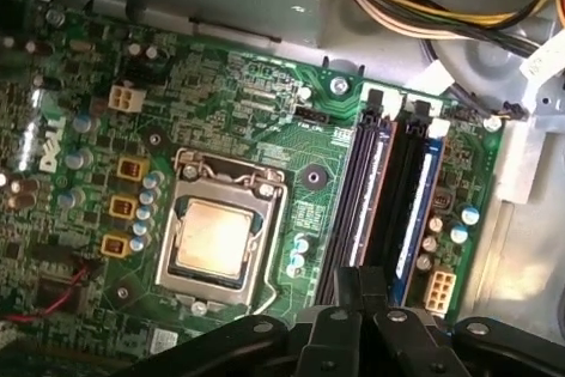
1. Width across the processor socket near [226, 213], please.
Roughly 5.0 centimeters.
